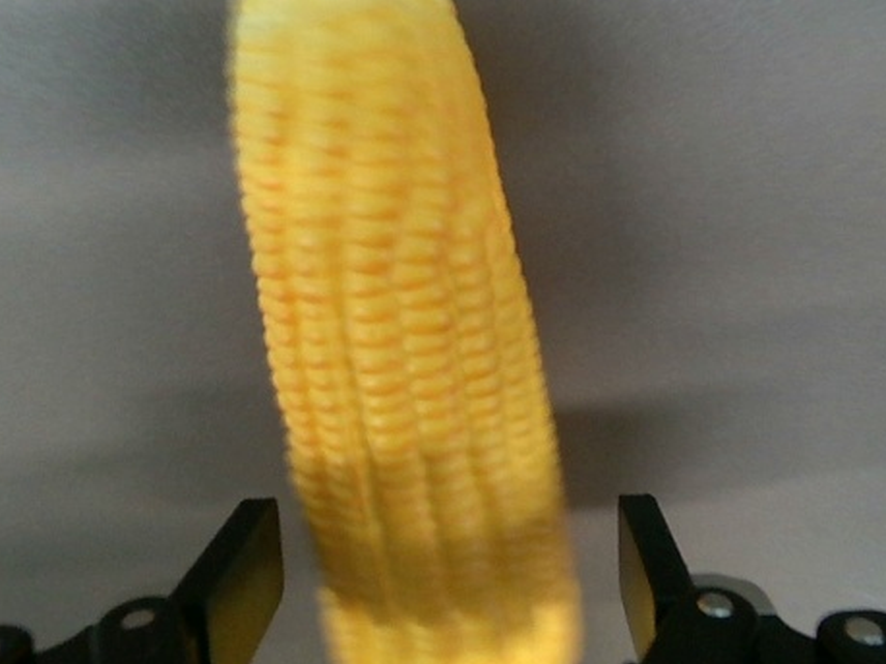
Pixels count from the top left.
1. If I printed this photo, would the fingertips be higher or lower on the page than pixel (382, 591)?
higher
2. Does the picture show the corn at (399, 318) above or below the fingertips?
above
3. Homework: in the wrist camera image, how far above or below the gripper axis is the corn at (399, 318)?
up by 2.1 inches
